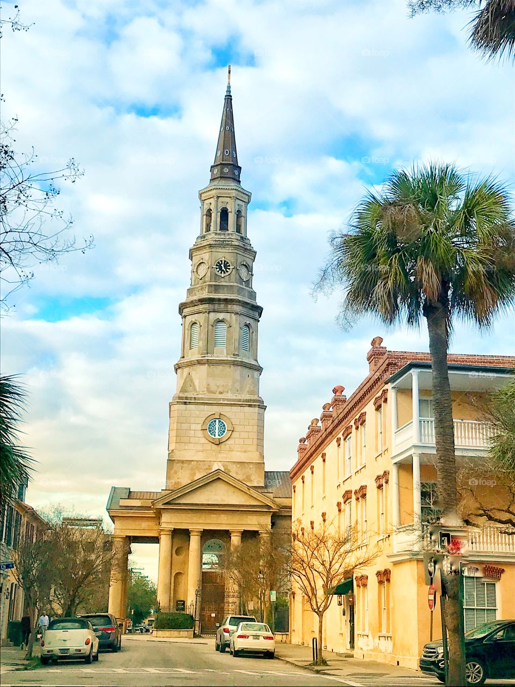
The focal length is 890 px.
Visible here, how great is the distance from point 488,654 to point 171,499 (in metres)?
49.3

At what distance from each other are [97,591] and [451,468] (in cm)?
6582

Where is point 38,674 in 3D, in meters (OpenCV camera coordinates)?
(-5.70, 8.62, 23.11)

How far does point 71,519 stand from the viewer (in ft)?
229

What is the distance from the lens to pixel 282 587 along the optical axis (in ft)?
180

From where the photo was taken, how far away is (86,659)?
92.3ft

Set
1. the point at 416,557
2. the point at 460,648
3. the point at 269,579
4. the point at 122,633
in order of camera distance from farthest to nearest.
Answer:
the point at 122,633
the point at 269,579
the point at 416,557
the point at 460,648

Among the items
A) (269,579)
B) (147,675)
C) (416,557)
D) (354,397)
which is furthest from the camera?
(269,579)

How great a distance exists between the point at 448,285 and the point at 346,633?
2361 centimetres

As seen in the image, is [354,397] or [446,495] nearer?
[446,495]

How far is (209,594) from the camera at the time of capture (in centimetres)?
7369

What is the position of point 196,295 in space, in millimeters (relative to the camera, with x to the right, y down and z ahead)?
(-5320, -4158, 76750)

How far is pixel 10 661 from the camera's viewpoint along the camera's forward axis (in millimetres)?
29328

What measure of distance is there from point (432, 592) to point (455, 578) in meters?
5.23

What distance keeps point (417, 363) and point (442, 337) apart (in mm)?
9160

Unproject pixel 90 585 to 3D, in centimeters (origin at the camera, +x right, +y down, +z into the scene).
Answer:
(-1107, 1605, 5872)

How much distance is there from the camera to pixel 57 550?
1778 inches

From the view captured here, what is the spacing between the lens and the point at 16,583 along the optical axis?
188ft

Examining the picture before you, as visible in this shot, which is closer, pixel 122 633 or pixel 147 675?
pixel 147 675

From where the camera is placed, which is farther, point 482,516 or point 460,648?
point 482,516

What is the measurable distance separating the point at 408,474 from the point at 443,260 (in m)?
13.9

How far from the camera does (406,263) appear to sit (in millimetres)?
20125

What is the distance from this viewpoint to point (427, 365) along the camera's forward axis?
95.4ft
